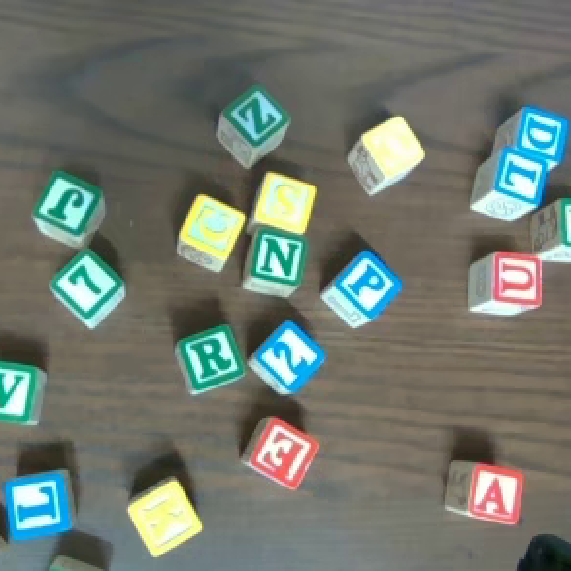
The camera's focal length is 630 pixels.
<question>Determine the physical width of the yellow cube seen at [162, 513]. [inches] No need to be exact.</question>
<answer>1 inch</answer>
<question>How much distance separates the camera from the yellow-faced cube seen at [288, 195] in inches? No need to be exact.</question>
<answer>14 inches</answer>
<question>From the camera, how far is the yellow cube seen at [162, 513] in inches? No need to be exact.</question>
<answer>13 inches</answer>
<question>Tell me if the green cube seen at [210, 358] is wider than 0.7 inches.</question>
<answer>yes</answer>
